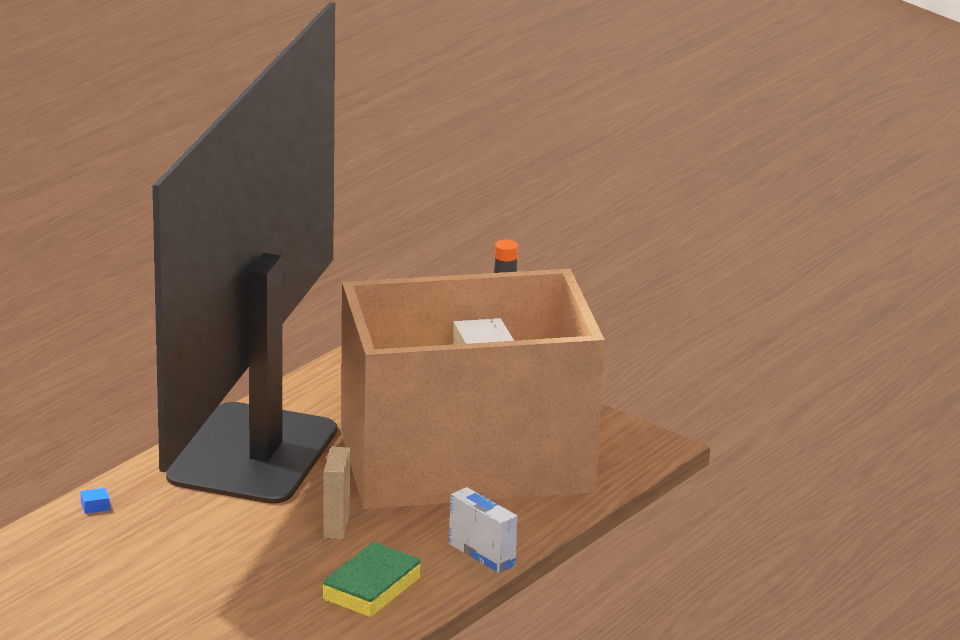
does the box at x=483, y=530 sit further than 6 m away from the lens
Return a boolean. False
Depth of the spot at x=941, y=488 from the viewer (meters)? Round it. Use a full sentence. Seen from the camera, the spot at x=941, y=488 lies at a depth of 5.2 m.
What distance separates the spot at x=361, y=375 from the camera (meters)? Round it. Use a full sentence. The scene depth at the spot at x=361, y=375 is 3.7 m.
